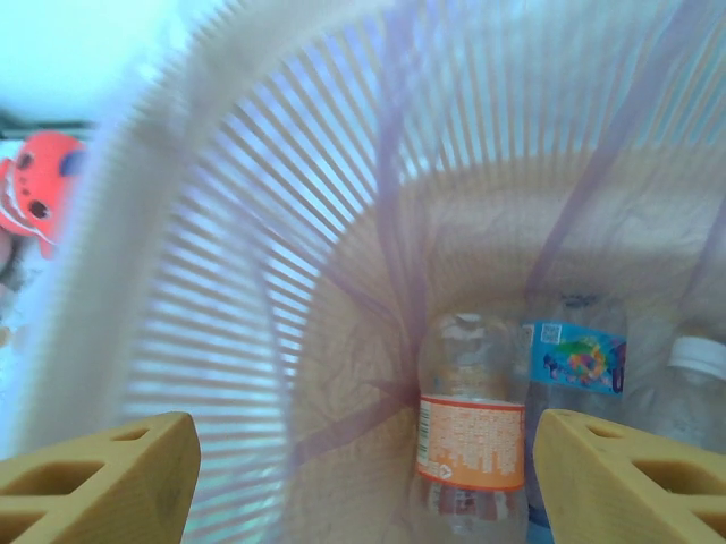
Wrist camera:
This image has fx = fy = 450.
closer to viewer the bin near (285, 285) vs the orange-labelled bottle near (471, 443) - the bin
less depth (the spot at (33, 88) vs the spot at (197, 251)) - the spot at (197, 251)
the spot at (553, 278) to the spot at (394, 62) depth separation - 17.5 cm
distance camera to the spot at (597, 154) - 17.4 cm
lens-to-spot at (324, 316) distance - 18.6 cm
camera range to the spot at (418, 155) - 16.9 cm
